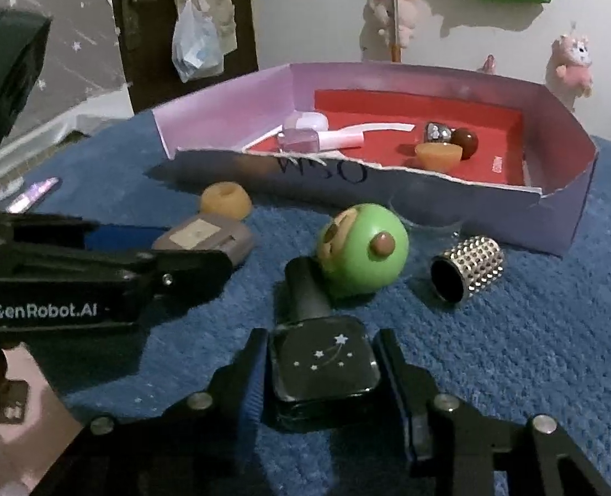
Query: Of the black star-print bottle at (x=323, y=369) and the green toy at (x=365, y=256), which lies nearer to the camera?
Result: The black star-print bottle
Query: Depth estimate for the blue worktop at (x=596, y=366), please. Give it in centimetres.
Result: 9.3 centimetres
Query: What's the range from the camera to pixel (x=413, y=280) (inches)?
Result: 5.8 inches
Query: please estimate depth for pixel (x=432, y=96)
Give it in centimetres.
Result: 31.2 centimetres
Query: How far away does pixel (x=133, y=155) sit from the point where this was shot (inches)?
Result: 13.9 inches
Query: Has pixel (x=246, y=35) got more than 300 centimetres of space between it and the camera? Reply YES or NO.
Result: NO
